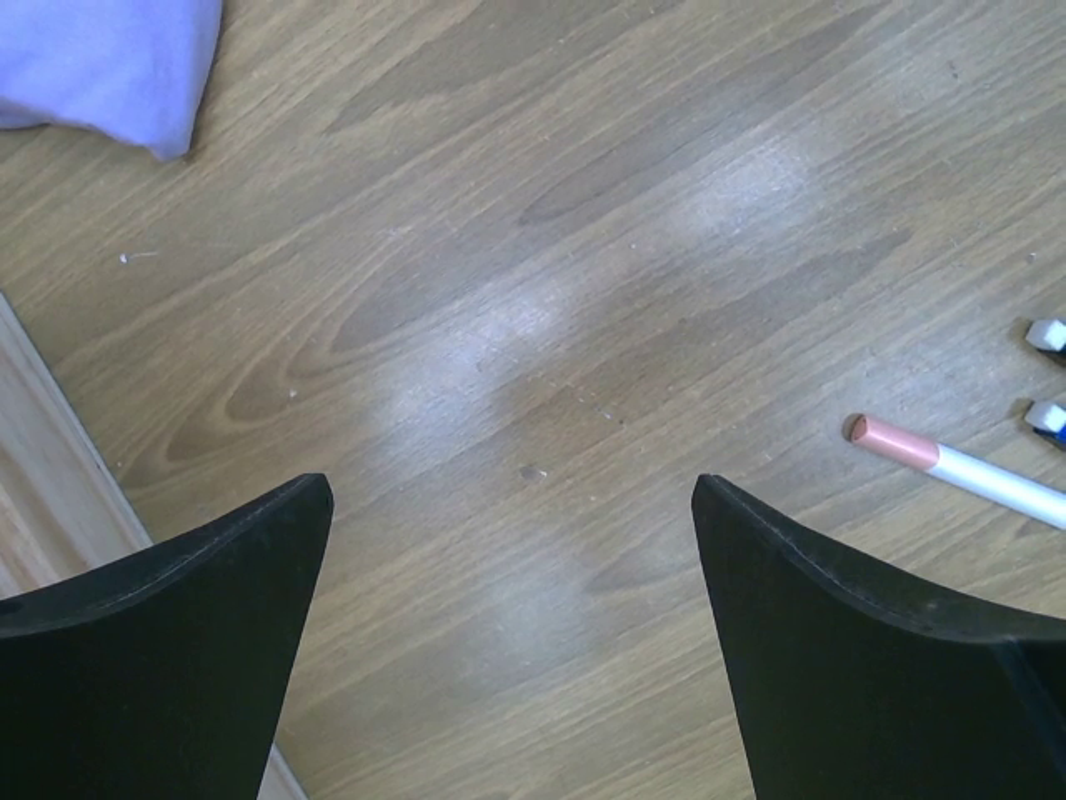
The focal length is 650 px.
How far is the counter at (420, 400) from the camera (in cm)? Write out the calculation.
True size ≈ 40.4 cm
Edge pixels: (72, 400), (1023, 400)
Size in the image = 1023 - 72 = 951 px
Distance = focal length · true size / size in the image = 650 · 40.4 / 951 = 27.6 cm
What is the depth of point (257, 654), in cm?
11.2
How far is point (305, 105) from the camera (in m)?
0.265
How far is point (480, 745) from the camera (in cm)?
29.6
